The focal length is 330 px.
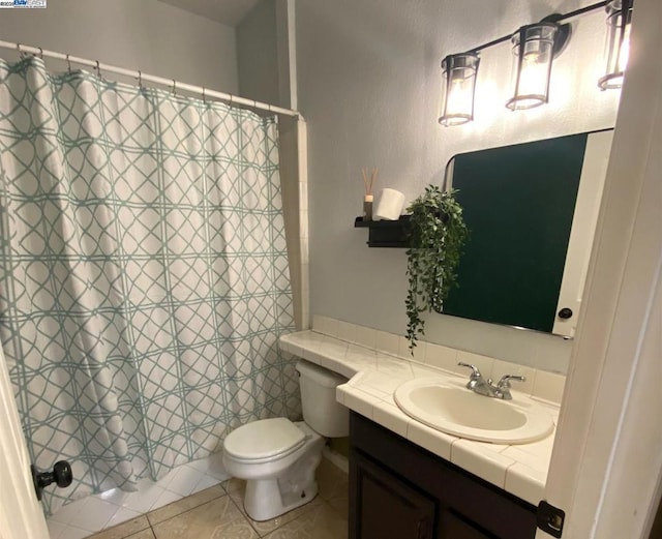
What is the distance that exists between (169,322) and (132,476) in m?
0.75

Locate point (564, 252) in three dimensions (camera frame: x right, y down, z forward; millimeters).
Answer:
(742, -53, 1062)

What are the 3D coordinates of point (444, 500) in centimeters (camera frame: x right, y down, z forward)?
(32, 66, 95)

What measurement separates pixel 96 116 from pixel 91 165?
0.67 ft

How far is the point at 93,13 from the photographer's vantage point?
6.22ft

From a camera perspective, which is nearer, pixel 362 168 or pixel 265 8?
pixel 362 168

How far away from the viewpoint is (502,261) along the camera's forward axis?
1209 mm

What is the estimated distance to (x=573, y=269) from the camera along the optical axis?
1047 millimetres

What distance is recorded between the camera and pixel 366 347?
1.71 meters

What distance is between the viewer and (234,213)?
1.75 metres

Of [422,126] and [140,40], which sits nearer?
[422,126]

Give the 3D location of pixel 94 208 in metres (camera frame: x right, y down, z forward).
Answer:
(-1.01, -0.26, 1.42)

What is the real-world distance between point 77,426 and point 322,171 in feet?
5.63

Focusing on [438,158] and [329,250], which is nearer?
[438,158]

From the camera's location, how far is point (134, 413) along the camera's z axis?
160 centimetres

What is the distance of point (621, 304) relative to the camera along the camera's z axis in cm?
44

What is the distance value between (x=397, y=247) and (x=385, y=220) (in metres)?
0.13

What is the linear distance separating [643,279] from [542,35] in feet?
3.03

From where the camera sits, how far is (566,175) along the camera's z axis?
1.04 meters

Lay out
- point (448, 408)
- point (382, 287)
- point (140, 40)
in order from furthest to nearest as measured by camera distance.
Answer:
point (140, 40), point (382, 287), point (448, 408)

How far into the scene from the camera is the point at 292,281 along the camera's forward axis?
2.10m

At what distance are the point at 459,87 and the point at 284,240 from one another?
1.19 meters

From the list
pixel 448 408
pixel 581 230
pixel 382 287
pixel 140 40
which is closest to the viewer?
pixel 581 230
